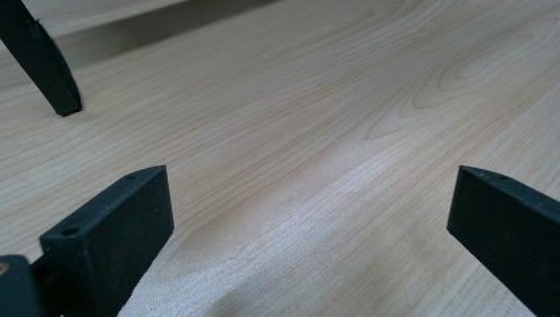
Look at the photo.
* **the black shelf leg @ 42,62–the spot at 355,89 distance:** 212 millimeters.
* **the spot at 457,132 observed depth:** 182 millimeters.
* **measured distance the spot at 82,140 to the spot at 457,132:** 244 millimeters.
